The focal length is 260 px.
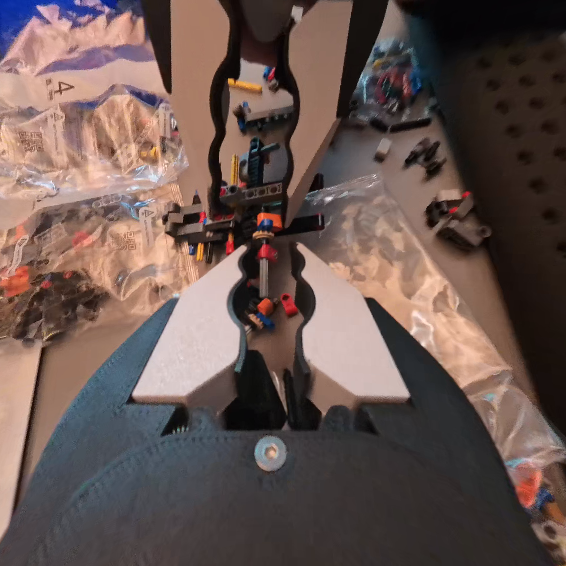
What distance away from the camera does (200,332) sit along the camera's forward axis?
0.261 ft

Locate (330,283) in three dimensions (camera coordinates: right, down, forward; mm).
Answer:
(18, 0, 102)

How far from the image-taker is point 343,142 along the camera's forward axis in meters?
0.213

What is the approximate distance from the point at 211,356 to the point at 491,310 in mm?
183

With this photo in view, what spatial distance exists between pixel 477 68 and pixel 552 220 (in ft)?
0.417

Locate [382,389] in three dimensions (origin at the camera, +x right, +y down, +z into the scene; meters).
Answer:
(0.024, 0.026, 0.066)

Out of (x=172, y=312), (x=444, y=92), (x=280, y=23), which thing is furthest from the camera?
(x=444, y=92)

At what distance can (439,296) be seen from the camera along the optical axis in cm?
15.4

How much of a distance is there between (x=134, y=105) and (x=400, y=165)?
23.2 centimetres

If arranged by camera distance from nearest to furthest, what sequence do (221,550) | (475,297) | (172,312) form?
1. (221,550)
2. (172,312)
3. (475,297)

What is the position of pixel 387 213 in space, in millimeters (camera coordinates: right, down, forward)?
(74, -51, 188)

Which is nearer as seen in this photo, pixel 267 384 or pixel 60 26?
pixel 267 384

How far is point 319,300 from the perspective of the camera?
0.307ft

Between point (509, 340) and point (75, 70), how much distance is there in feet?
1.379

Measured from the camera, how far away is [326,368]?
7.0 cm

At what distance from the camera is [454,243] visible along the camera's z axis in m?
0.183

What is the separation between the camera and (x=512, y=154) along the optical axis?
0.175 meters

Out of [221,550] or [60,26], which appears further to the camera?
[60,26]

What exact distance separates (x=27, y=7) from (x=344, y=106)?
38.5 cm

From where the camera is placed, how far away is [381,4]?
100 millimetres

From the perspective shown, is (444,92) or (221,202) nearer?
(221,202)

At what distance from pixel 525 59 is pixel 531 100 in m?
0.039

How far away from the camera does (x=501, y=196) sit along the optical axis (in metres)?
0.172
